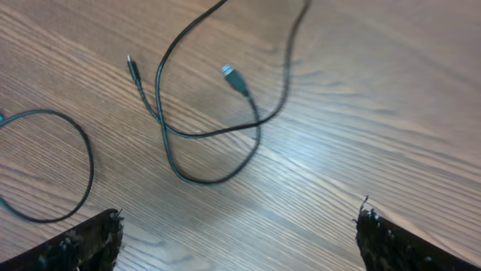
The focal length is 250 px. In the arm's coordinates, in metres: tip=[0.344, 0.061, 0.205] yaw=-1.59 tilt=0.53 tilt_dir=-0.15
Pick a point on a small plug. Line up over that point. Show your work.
Small plug: at (233, 76)
Spot straight below the gripper: (227, 175)
Offset right in the image: about 0.006 m
Offset up in the image: about 0.123 m
Image right, in the arm's axes = (cos(yaw), sin(yaw)) = (cos(-1.59), sin(-1.59)) = (-0.019, -1.000)
Image up, in the arm's axes = (-sin(yaw), cos(yaw)) = (1.000, -0.019)
Move = offset right * image right + offset up * image up = 0.006 * (-0.019, -1.000) + 0.123 * (1.000, -0.019) = (0.123, -0.008) m
Target = tip + move = (0.344, 0.061) + (0.123, -0.008) = (0.467, 0.053) m
Distance to move = sqrt(0.123^2 + (-0.008)^2) = 0.123 m
Lined up to begin with (within 0.02 m)? 0.123 >= 0.02, so no
